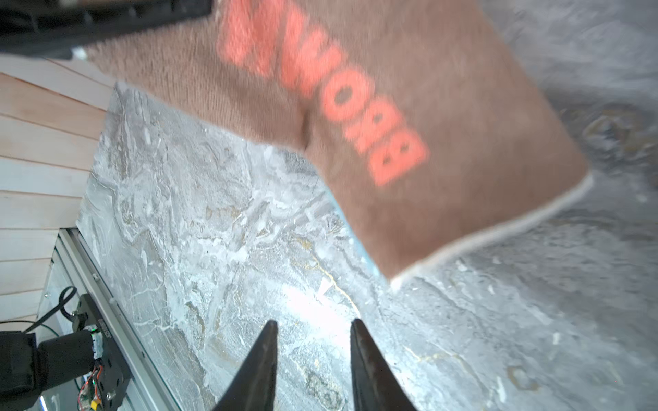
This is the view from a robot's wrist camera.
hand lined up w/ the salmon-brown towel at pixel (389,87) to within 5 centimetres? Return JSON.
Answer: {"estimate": false}
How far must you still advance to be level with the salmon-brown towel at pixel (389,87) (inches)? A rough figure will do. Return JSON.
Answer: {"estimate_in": 4}
